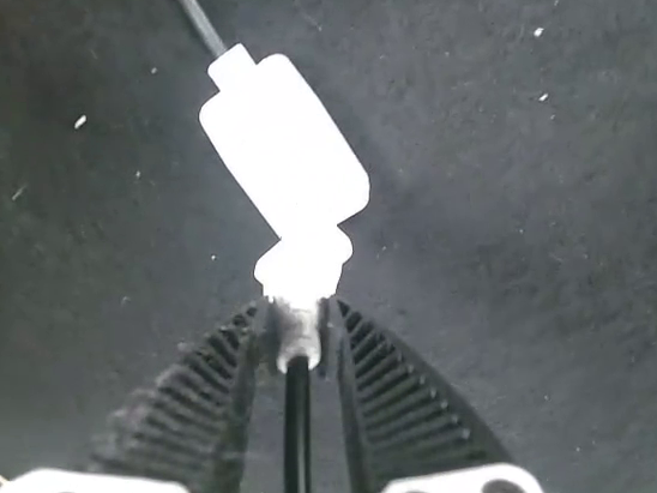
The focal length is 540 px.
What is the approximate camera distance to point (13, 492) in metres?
0.075

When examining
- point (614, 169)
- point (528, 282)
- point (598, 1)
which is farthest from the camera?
point (528, 282)

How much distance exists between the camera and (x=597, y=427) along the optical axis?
22.1 centimetres

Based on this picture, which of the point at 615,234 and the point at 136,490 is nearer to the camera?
the point at 136,490

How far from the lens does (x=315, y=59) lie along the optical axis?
0.158m

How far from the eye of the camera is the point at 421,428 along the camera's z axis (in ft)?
0.301

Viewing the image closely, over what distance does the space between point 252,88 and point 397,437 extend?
106 mm

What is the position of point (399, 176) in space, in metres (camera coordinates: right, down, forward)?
(0.023, -0.022, 0.175)

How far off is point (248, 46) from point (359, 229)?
6.7 cm

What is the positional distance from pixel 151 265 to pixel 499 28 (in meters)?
0.136

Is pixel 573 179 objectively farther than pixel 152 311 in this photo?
No

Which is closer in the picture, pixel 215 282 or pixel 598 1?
pixel 598 1

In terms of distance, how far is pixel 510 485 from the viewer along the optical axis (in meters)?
0.079

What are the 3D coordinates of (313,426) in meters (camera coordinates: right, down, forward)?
(-0.006, 0.075, 0.227)

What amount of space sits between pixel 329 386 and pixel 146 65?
0.133 metres

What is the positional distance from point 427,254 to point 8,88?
5.62 inches

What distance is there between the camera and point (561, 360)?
0.206 m

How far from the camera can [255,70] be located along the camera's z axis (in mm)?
157

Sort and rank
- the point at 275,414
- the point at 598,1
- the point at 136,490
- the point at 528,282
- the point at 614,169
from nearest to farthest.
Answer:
the point at 136,490 → the point at 598,1 → the point at 614,169 → the point at 528,282 → the point at 275,414

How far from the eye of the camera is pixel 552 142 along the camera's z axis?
0.167m

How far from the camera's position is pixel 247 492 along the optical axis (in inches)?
9.61

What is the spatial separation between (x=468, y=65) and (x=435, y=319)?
0.090 meters

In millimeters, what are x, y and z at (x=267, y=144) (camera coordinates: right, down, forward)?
(-17, -29, 155)
